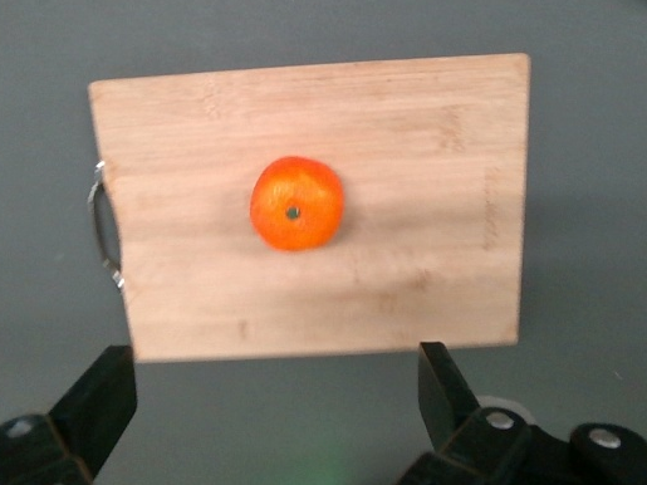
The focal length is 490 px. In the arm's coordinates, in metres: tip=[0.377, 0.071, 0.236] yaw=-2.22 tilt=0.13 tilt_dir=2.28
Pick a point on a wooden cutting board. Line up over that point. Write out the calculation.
Wooden cutting board: pixel (421, 136)
Spot straight below the gripper: (300, 227)
Gap right in the image: about 0.092 m
Gap up in the image: about 0.056 m
Image right, in the arm's axes = (cos(yaw), sin(yaw)) = (cos(-2.22), sin(-2.22)) = (-0.605, -0.797)
Image up, in the arm's axes = (-sin(yaw), cos(yaw)) = (0.797, -0.605)
Move = gap right * image right + gap up * image up = 0.092 * (-0.605, -0.797) + 0.056 * (0.797, -0.605) = (-0.011, -0.107) m
Target = tip + move = (0.377, 0.071) + (-0.011, -0.107) = (0.366, -0.036) m
Distance to move = sqrt((-0.011)^2 + (-0.107)^2) = 0.108 m
Lined up before moving (within 0.02 m)? 0.108 >= 0.02, so no
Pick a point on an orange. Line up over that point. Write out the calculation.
Orange: pixel (298, 195)
Spot straight below the gripper: (300, 227)
Gap right in the image: about -0.001 m
Gap up in the image: about 0.022 m
Image right, in the arm's axes = (cos(yaw), sin(yaw)) = (cos(-2.22), sin(-2.22)) = (-0.605, -0.797)
Image up, in the arm's axes = (-sin(yaw), cos(yaw)) = (0.797, -0.605)
Move = gap right * image right + gap up * image up = -0.001 * (-0.605, -0.797) + 0.022 * (0.797, -0.605) = (0.018, -0.013) m
Target = tip + move = (0.377, 0.071) + (0.018, -0.013) = (0.395, 0.058) m
Distance to move = sqrt(0.018^2 + (-0.013)^2) = 0.022 m
Lined up before moving (within 0.02 m)? 0.022 >= 0.02, so no
